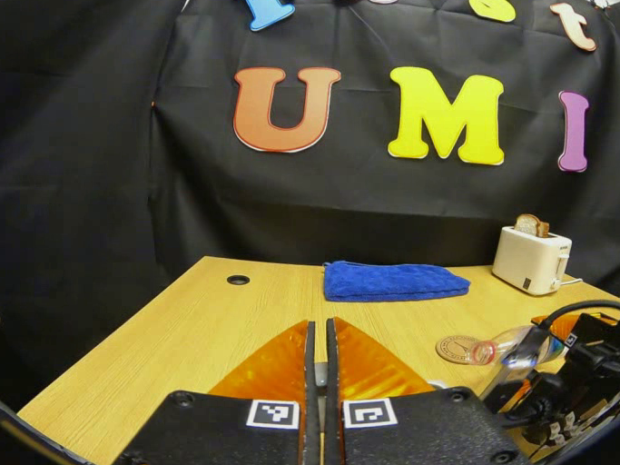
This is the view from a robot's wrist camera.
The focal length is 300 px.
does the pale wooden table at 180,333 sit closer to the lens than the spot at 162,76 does yes
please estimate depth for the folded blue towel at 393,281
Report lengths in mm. 620 millimeters
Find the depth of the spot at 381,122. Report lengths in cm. 70.4 centimeters
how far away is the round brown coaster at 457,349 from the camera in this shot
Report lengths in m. 0.394 meters
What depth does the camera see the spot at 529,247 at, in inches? 21.6 inches
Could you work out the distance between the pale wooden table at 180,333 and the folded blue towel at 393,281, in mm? 449 millimeters
